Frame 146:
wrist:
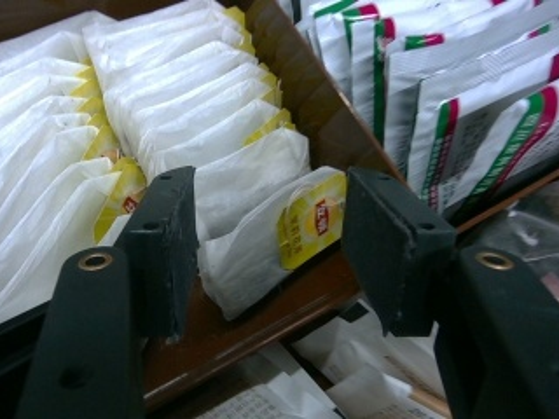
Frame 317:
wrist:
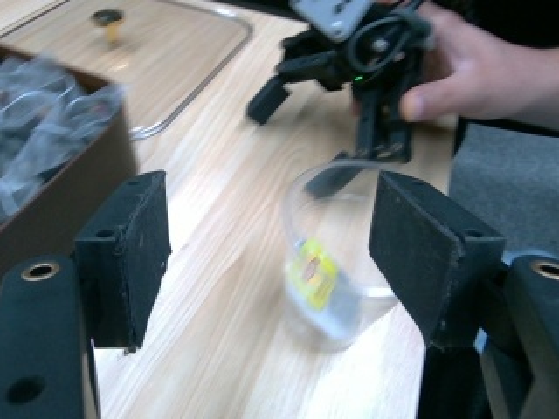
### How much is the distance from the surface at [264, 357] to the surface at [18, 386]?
17.9 centimeters

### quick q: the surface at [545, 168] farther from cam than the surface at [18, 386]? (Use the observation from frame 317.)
yes

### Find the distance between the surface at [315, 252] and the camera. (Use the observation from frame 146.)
13.8 centimeters

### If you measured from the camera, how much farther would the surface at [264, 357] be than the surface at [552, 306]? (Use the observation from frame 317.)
14.9 centimeters

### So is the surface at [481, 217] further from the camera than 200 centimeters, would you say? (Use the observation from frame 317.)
no

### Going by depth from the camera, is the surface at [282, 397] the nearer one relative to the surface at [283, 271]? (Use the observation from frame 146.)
yes

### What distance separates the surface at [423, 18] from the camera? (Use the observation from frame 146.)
13.3 centimeters

